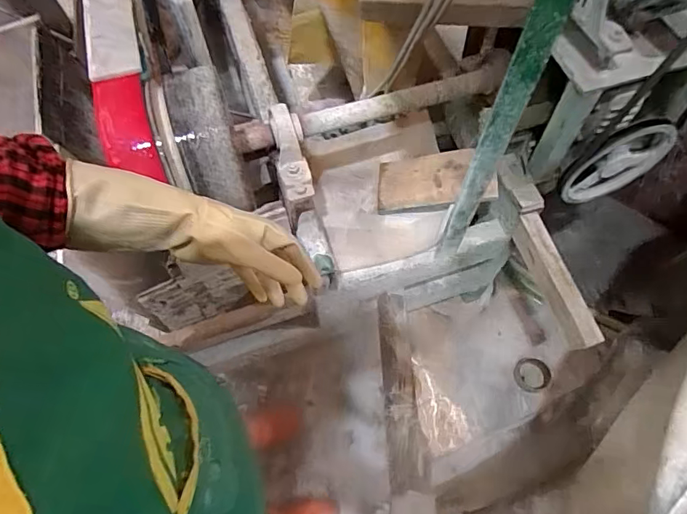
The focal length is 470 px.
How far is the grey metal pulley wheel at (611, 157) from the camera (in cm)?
86.8
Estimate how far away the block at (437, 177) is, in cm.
97.3
